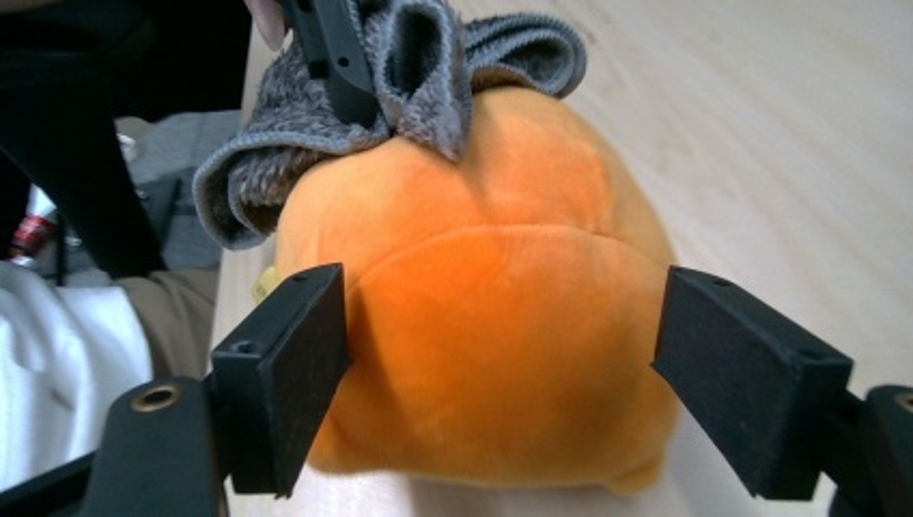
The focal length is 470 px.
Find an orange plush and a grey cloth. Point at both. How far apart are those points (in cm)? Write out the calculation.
Orange plush: at (498, 246), depth ≈ 11.1 cm
Grey cloth: at (438, 59), depth ≈ 12.5 cm
Difference across the image ≈ 5.3 cm
Depth difference = 12.5 - 11.1 = 1.4 cm
Distance = √(difference across the image² + depth difference²) = √(5.3² + 1.4²) = 5.5 cm
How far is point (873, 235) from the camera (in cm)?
21.0
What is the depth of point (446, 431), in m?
0.11
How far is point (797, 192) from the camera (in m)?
0.23
